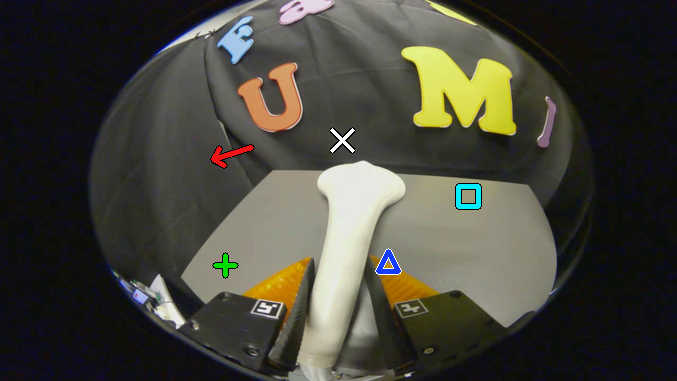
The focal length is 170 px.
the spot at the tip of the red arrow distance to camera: 540mm
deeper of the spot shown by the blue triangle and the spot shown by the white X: the spot shown by the white X
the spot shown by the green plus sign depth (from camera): 153mm
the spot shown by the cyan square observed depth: 196mm
